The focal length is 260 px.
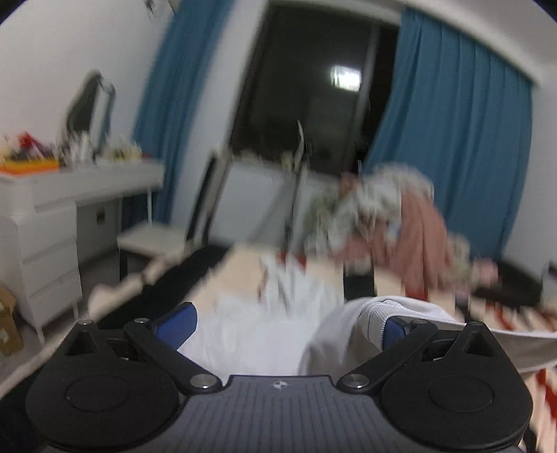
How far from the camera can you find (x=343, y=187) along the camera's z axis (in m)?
1.506

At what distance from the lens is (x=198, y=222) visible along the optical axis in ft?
3.970

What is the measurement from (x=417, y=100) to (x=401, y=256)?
1215 mm

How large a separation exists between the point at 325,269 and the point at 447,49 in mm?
2101

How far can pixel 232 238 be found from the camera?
77.74 inches

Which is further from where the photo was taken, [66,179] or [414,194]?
[414,194]

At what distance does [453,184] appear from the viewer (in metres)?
1.661

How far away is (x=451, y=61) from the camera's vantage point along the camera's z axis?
4.417 feet

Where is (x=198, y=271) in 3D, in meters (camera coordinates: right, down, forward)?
(-0.198, 0.072, 0.601)

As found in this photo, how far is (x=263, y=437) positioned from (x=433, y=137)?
2089 mm

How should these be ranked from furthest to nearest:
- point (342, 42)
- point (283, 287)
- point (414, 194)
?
1. point (342, 42)
2. point (414, 194)
3. point (283, 287)

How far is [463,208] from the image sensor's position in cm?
167.8

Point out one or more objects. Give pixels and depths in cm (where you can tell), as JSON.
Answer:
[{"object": "chair", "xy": [155, 238], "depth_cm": 131.0}, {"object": "dark window", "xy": [313, 87]}, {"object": "white dresser", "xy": [45, 227]}, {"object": "white garment", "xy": [251, 331]}]

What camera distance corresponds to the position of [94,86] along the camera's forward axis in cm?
102.1

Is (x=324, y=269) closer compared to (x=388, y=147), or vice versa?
(x=324, y=269)

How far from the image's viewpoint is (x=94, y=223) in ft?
5.000

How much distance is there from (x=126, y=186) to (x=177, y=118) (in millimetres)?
675

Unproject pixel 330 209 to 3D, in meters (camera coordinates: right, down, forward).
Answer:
(0.309, -0.199, 1.579)
